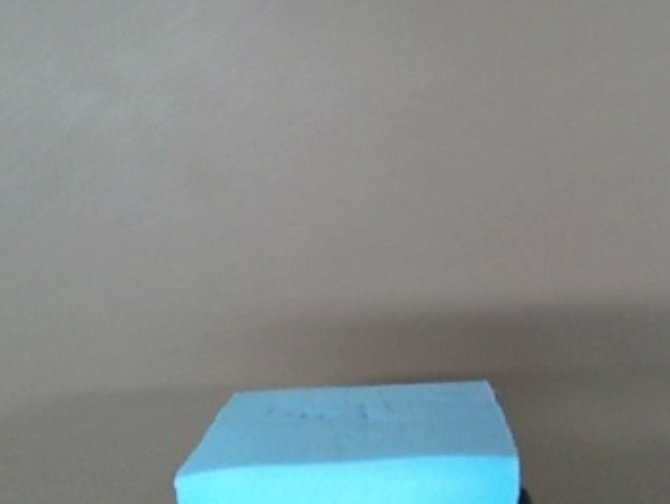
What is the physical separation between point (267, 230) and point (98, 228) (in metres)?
0.057

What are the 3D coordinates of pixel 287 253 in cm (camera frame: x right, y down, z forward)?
(-1.6, 0.1, 26.8)

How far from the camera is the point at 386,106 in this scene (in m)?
0.264

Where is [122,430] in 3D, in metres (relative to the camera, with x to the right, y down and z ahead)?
(-0.073, 0.062, 0.273)

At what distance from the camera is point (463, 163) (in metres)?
0.264

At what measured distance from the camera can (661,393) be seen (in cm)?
26.7

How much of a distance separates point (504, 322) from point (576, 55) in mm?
98

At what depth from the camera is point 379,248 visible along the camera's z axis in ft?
0.874

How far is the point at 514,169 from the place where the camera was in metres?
0.264

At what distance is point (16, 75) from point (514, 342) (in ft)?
0.636

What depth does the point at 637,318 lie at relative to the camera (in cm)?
26.6

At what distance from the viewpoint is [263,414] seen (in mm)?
174

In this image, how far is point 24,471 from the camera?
274 millimetres

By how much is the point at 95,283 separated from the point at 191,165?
5.2 centimetres

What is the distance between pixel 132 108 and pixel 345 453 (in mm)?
163

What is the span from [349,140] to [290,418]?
4.77 inches

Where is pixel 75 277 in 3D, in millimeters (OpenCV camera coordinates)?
(-88, 9, 270)

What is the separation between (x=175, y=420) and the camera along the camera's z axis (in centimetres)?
27.2
